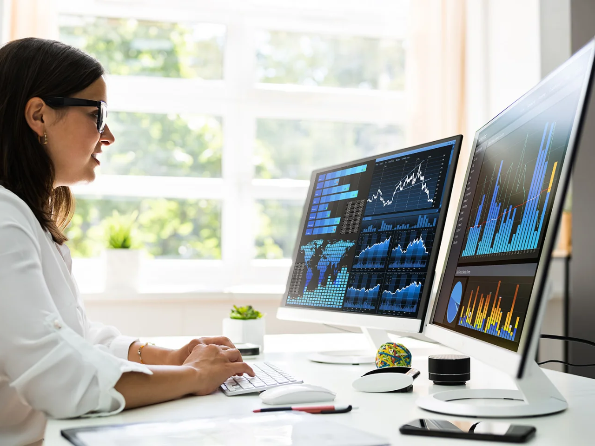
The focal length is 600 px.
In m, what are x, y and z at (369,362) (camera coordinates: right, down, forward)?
(0.18, 0.34, 1.48)

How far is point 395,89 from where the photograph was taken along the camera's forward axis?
11.7 feet

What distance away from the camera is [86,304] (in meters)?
2.74

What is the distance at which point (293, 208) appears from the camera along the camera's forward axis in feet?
11.0

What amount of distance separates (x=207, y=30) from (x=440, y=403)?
277 centimetres

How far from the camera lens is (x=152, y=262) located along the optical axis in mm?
3154

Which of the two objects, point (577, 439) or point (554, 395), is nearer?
point (577, 439)

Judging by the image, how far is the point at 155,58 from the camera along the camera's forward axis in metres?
3.19

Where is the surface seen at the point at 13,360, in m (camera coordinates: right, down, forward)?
(-0.42, 0.20, 0.87)

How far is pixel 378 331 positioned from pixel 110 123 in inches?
83.4

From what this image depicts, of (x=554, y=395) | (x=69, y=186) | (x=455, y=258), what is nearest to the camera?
(x=554, y=395)

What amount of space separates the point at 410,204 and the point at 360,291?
0.24 meters

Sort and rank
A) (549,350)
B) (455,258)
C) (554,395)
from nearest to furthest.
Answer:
(554,395) < (455,258) < (549,350)

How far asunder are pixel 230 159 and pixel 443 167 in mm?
2072

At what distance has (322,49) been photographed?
3449 mm

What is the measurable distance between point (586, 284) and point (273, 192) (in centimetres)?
167

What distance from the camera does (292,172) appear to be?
336cm

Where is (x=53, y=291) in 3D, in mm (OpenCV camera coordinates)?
(-439, 123, 1074)

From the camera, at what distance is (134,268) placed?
9.20 ft

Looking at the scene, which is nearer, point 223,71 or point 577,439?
point 577,439

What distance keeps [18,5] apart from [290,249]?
181 centimetres

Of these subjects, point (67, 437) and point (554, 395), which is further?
point (554, 395)

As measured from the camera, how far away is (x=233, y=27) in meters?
3.28
